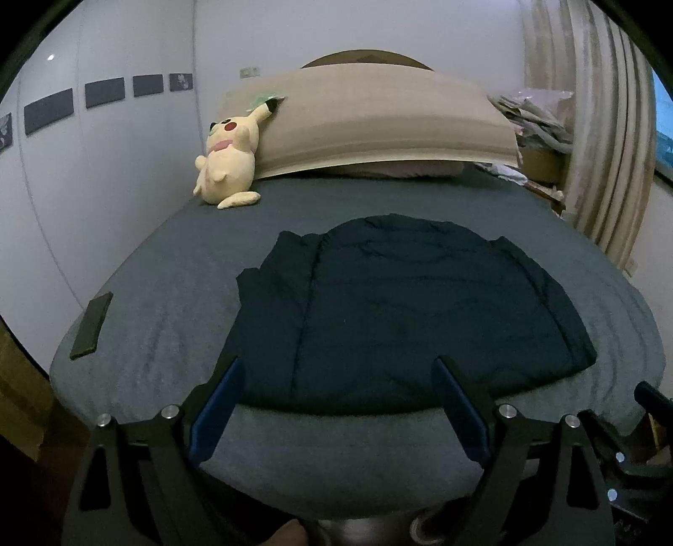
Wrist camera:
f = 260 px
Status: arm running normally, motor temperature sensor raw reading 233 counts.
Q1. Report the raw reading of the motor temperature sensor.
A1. The motor temperature sensor's raw reading is 233 counts.

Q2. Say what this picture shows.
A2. It shows a bedroom with a dark garment laid out on a bed, seen from behind a pair of gripper jaws.

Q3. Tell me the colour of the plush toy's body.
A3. The plush toy's body is pale yellow.

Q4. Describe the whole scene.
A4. A bed with a grey cover fills most of the view, with a dark padded garment spread on it and a plush toy near a long beige pillow at the far end. A flat dark object lies near the left edge of the bed, white panels stand on the left, and a curtain hangs on the right. Dark gripper fingers reach in from the bottom of the picture.

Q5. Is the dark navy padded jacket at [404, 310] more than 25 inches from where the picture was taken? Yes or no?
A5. No.

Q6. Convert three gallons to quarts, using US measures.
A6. Three US gallons is 12 quarts.

